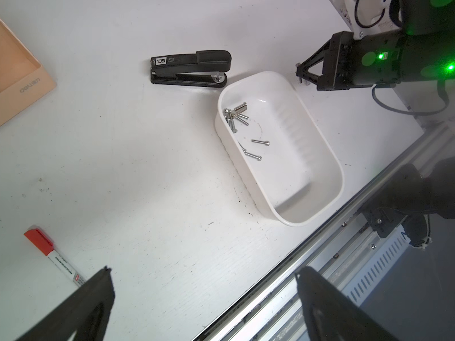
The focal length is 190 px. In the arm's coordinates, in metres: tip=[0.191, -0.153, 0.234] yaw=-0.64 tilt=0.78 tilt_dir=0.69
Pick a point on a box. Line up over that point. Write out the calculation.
Box: pixel (298, 171)
Spot straight below the gripper: (175, 243)
Offset right in the image ≈ 0.240 m
Offset up in the image ≈ 0.126 m
Image right, in the arm's axes = (cos(yaw), sin(yaw)) = (cos(-0.64), sin(-0.64)) = (0.802, -0.597)
Image up, in the arm's axes = (-sin(yaw), cos(yaw)) = (0.597, 0.802)
Move = offset right × image right + offset up × image up = 0.240 × (0.802, -0.597) + 0.126 × (0.597, 0.802) = (0.268, -0.042) m
Target = tip + move = (0.191, -0.153) + (0.268, -0.042) = (0.459, -0.195) m
Distance to move = √(0.268² + (-0.042)²) = 0.271 m
Lined up before moving (within 0.02 m)? 0.271 ≥ 0.02, so no
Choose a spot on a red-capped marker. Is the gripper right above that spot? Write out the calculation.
Red-capped marker: pixel (53, 253)
Spot straight below the gripper: (175, 243)
Offset right in the image ≈ -0.167 m
Offset up in the image ≈ -0.010 m
Image right, in the arm's axes = (cos(yaw), sin(yaw)) = (cos(-0.64), sin(-0.64)) = (0.802, -0.597)
Image up, in the arm's axes = (-sin(yaw), cos(yaw)) = (0.597, 0.802)
Move = offset right × image right + offset up × image up = -0.167 × (0.802, -0.597) + (-0.010) × (0.597, 0.802) = (-0.140, 0.092) m
Target = tip + move = (0.191, -0.153) + (-0.140, 0.092) = (0.051, -0.061) m
Distance to move = √((-0.140)² + 0.092²) = 0.168 m
Lined up (within 0.02 m)? 0.168 ≥ 0.02, so no
